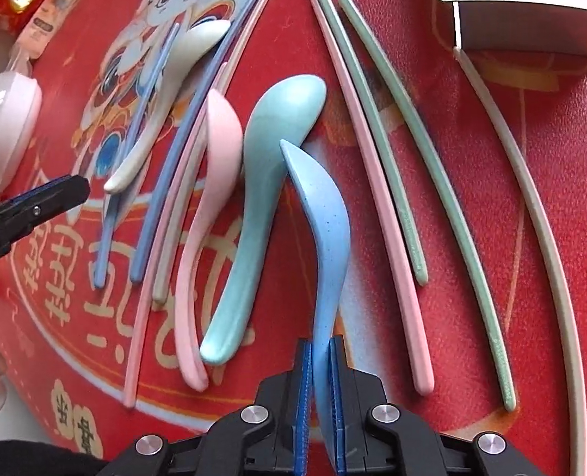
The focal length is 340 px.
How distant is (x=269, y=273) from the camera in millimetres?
152

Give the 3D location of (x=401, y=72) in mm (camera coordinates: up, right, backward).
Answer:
(81, 50, -143)

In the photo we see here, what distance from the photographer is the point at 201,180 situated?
0.18 meters

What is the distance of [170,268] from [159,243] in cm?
1.7

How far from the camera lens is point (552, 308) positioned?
0.317ft

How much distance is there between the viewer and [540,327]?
97mm

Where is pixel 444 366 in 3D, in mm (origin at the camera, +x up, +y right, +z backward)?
(-48, 57, -111)

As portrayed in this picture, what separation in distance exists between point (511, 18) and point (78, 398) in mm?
369

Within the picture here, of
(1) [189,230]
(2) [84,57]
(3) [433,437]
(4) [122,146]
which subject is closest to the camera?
(3) [433,437]

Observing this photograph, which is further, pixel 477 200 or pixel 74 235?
pixel 74 235

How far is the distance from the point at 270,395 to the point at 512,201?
0.369 feet

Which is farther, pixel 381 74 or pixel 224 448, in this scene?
pixel 381 74

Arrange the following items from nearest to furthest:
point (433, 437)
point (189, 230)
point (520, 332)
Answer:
point (433, 437) < point (520, 332) < point (189, 230)

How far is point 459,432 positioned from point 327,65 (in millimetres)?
183

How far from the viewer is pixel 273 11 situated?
0.631ft

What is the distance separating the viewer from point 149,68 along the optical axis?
244mm

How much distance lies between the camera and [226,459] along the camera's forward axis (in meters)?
0.06

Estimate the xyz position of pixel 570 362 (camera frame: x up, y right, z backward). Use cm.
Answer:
(-4.3, 10.1, -8.5)

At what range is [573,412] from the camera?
81 mm

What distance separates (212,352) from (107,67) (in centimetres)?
33.0

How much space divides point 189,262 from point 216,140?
0.205 ft

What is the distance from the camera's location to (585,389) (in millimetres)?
82

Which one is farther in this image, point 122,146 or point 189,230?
point 122,146
